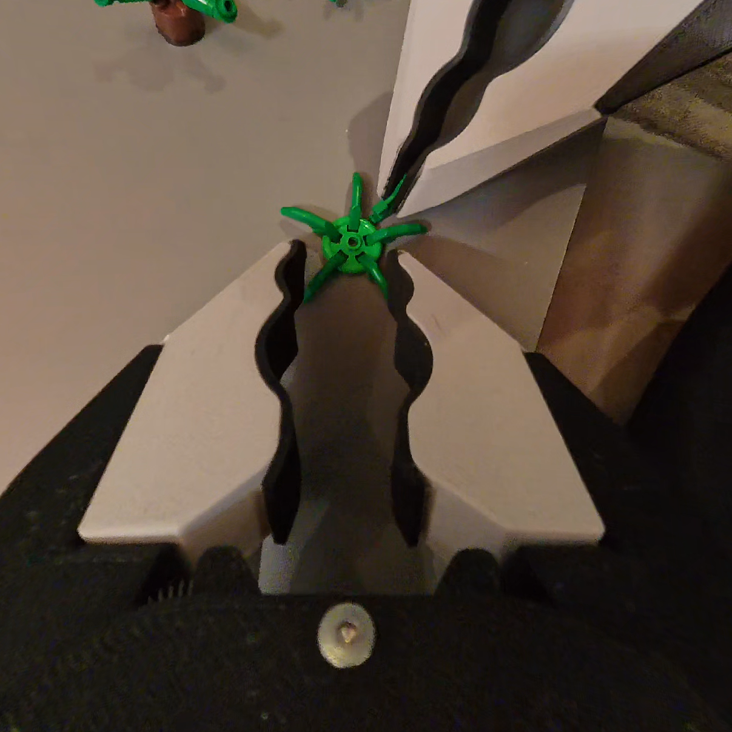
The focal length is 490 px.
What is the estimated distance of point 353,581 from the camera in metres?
0.145

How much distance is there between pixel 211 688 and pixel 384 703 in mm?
16

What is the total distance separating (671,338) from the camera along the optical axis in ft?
0.564

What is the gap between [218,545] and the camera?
63mm

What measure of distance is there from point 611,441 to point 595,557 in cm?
2.1

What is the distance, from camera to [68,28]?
0.467 feet

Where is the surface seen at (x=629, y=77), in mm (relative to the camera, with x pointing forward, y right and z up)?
(98, 56, 62)

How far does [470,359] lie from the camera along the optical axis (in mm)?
94

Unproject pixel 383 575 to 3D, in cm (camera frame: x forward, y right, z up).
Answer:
(14.6, 0.4, -5.6)

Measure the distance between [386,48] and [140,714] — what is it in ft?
0.613

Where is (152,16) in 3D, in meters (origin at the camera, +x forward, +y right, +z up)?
(0.148, -0.072, 0.118)

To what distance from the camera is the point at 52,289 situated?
5.37 inches

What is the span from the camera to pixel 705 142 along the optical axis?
100.8cm

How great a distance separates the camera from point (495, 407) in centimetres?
8.5

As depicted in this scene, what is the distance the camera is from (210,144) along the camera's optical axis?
0.148 meters
